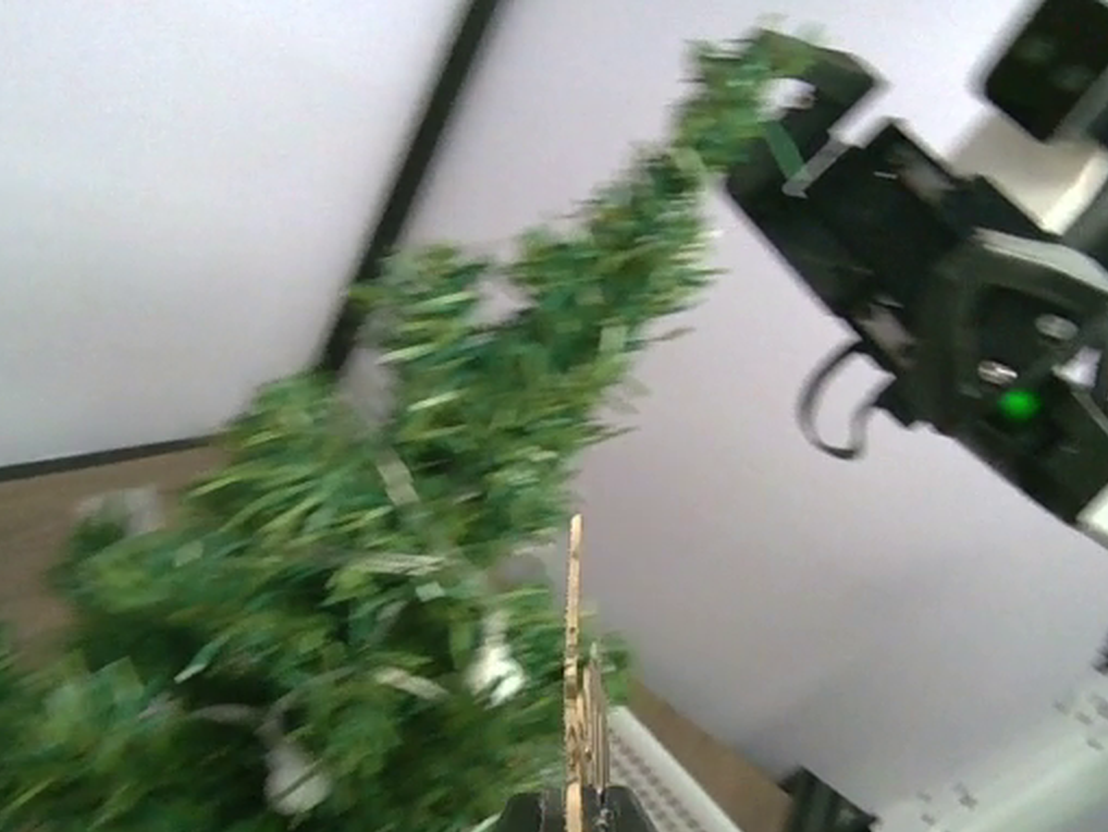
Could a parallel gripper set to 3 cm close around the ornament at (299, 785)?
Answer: yes
